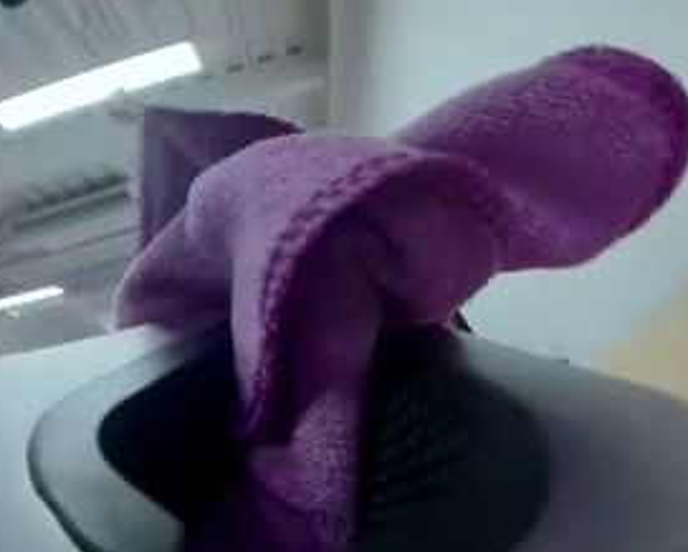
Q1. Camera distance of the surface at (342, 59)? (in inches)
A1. Roughly 86.4 in from the viewpoint.

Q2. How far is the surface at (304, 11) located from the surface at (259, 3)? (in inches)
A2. Best guess: 13.4 in.

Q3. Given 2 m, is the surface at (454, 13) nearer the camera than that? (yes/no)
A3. Yes.

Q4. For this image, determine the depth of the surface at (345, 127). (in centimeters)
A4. It's roughly 292.1 cm from the lens.

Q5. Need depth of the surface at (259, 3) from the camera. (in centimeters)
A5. 189.9 cm from the camera.

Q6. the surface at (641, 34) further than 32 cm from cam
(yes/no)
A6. Yes.

